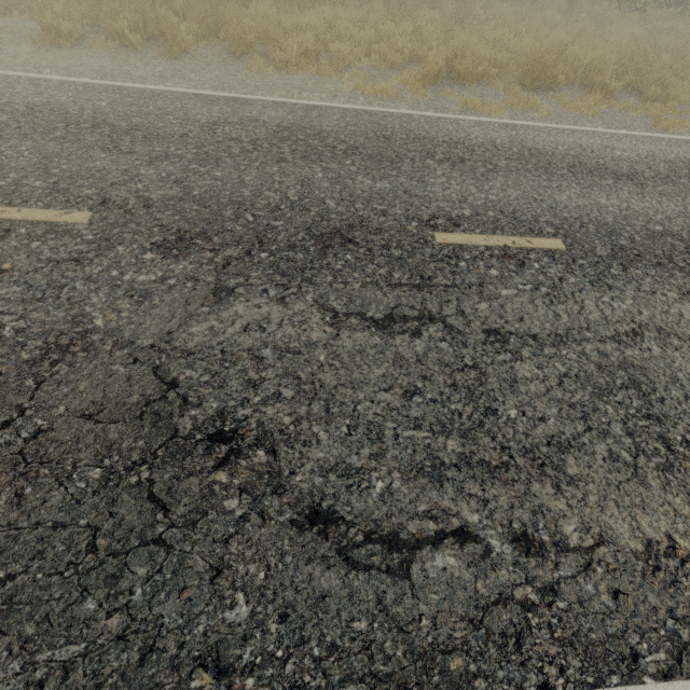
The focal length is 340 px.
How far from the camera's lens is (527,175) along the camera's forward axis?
4.83 m

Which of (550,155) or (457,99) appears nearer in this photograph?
(550,155)

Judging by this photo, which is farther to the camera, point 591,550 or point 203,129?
point 203,129

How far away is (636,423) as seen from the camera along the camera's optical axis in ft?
8.82

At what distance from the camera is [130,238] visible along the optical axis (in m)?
3.25

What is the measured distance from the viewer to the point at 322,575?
6.40 ft

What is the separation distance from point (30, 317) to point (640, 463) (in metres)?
4.70

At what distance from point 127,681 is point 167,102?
6.49 m

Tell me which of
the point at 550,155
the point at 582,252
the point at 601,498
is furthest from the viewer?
the point at 550,155

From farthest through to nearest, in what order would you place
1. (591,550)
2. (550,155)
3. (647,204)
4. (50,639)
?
(550,155)
(647,204)
(591,550)
(50,639)

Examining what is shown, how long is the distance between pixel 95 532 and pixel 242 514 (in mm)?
801

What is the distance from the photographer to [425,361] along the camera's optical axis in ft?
9.18

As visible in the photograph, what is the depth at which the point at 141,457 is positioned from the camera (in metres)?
2.18

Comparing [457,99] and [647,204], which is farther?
[457,99]

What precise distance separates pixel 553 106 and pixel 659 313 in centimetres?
630

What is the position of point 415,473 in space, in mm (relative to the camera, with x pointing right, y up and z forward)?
(472, -861, 2305)

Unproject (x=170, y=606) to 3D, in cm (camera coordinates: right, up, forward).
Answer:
(-91, -137, 181)

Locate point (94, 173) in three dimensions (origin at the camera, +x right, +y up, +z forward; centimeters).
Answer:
(-277, 190, 381)

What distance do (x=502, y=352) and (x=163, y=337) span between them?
276cm

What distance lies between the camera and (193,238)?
3.34 meters

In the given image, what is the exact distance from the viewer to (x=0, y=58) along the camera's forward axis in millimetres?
5926

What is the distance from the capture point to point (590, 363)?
117 inches

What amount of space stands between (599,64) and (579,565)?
11871 millimetres
